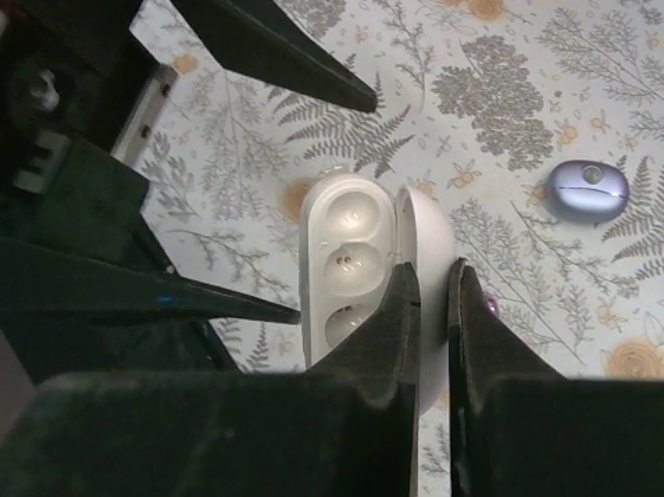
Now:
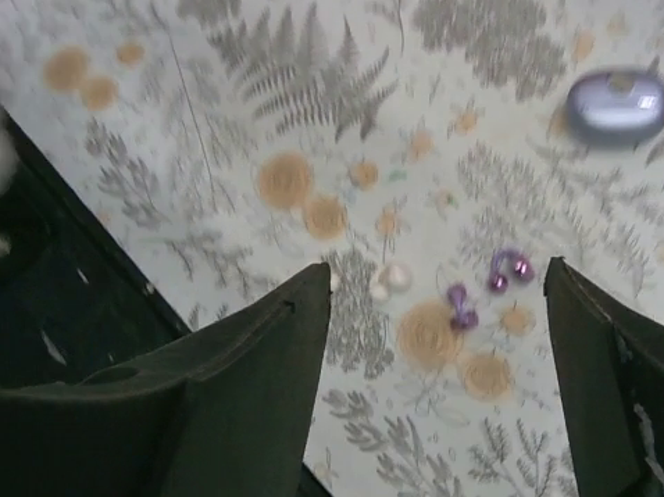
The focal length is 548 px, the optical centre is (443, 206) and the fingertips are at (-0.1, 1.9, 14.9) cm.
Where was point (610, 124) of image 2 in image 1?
[580, 203]
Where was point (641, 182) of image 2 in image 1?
[595, 254]
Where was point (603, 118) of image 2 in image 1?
[575, 197]
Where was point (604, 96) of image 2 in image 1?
[579, 179]
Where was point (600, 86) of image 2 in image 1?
[577, 171]
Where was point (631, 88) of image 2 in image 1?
[601, 177]
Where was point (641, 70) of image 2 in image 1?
[611, 163]
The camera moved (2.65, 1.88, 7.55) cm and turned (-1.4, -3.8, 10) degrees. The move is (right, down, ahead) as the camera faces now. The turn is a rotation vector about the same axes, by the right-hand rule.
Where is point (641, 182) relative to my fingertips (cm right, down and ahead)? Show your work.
In image 1: (595, 254)
Lens distortion: small
With the camera's turn undone = (595, 254) rotated by (1.4, 3.8, -10) degrees = (640, 211)
Disparity in y = 211 − 182 = 29 px
Pixels from centre = 211 − 206 = 5 px
Depth = (focal length × move down − pixels from centre × move ahead) / disparity = (548 × 1.88 − 5 × 7.55) / 29 = (1030.24 − 37.75) / 29 = 992.49 / 29 = 34.2 cm
Right of the camera = (x − centre x) × depth / focal length = (641 − 443) × 34.2 / 548 = 12.4 cm
Down from the camera = (y − centre y) × depth / focal length = (182 − 206) × 34.2 / 548 = -1.5 cm
From the fingertips = (right, down, depth) − fingertips = (12.4, -1.5, 34.2) − (-0.1, 1.9, 14.9) = (12.5, -3.4, 19.3) cm
Would closing now pinch that exact spot? no
